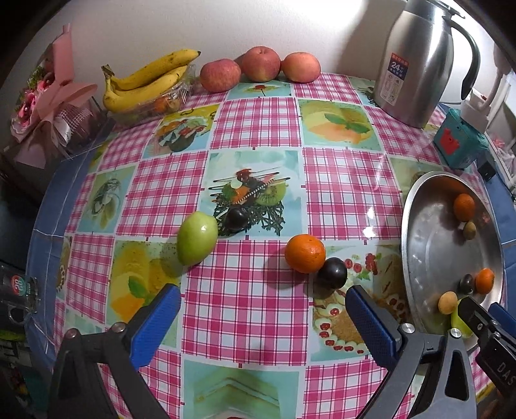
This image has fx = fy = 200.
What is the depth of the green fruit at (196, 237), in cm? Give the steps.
True size: about 5.2 cm
Edges: (186, 266), (205, 214)
Apparent size = sqrt((205 - 186)^2 + (266 - 214)^2) = 55 px
Distance from the camera = focal length * true size / apparent size = 200 * 5.2 / 55 = 18.9 cm
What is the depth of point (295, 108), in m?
0.27
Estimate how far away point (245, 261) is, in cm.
19.3
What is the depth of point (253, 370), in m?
0.15
